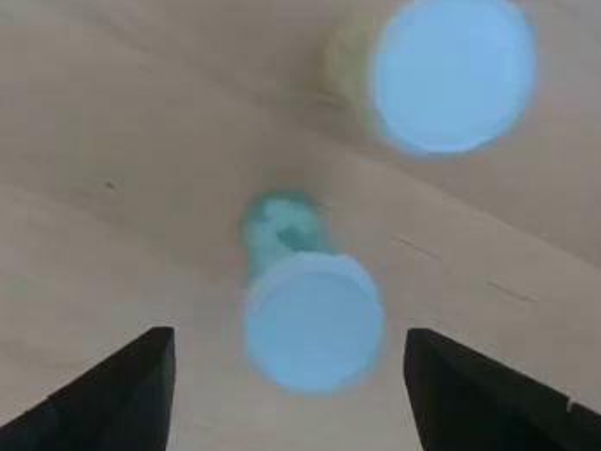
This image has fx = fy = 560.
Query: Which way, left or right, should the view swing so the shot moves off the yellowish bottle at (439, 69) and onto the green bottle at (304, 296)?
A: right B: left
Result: B: left
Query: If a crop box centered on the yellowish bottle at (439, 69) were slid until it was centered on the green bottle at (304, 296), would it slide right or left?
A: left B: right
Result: A: left
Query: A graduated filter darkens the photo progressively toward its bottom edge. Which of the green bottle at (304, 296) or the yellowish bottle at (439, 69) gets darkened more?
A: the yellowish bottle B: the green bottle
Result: B: the green bottle
